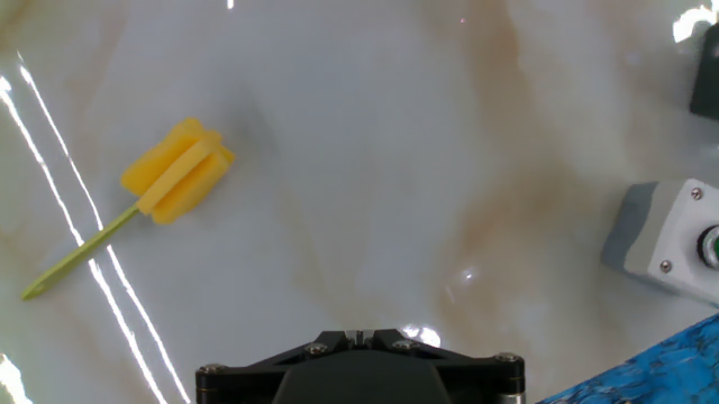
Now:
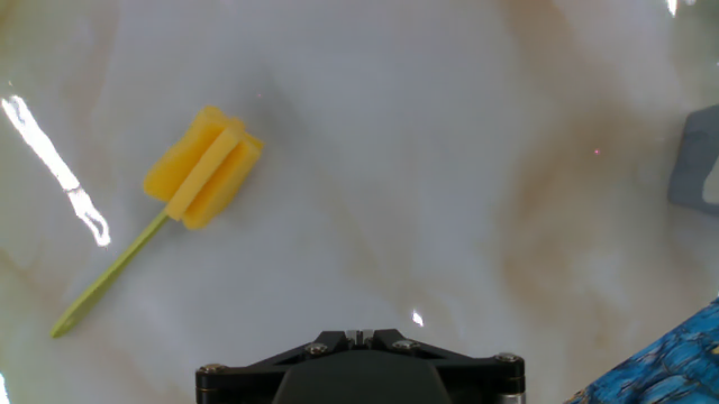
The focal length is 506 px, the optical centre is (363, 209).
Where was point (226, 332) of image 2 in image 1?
[177, 321]
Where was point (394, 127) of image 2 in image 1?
[357, 157]
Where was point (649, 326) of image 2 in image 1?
[565, 375]
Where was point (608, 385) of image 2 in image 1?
out of view
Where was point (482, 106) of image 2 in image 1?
[440, 150]
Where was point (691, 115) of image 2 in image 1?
[633, 186]
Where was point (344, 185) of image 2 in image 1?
[304, 204]
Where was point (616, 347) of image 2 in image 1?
[531, 389]
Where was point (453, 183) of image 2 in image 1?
[403, 216]
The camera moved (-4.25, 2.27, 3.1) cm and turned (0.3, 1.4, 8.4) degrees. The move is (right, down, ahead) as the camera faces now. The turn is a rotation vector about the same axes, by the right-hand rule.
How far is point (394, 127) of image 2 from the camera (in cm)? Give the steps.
In image 1: (357, 157)
Lens distortion: small
With the camera's turn undone = (357, 157) rotated by (-0.3, -1.4, -8.4) degrees = (337, 162)
Disparity in x = 337 - 394 = -57 px
Pixels from centre = 337 - 363 = -26 px
Depth = (focal length * move right - pixels from centre * move ahead) / disparity = (506 * (-4.25) - (-26) * 3.1) / (-57) = (-2150.5 - (-80.6)) / (-57) = -2069.9 / (-57) = 36.3 cm
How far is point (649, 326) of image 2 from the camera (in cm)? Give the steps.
In image 1: (565, 375)
Lens distortion: small
With the camera's turn undone = (565, 375) rotated by (-0.3, -1.4, -8.4) degrees = (573, 346)
Disparity in x = 573 - 649 = -76 px
Pixels from centre = 573 - 363 = 210 px
Depth = (focal length * move right - pixels from centre * move ahead) / disparity = (506 * (-4.25) - 210 * 3.1) / (-76) = (-2150.5 - 651) / (-76) = -2801.5 / (-76) = 36.9 cm
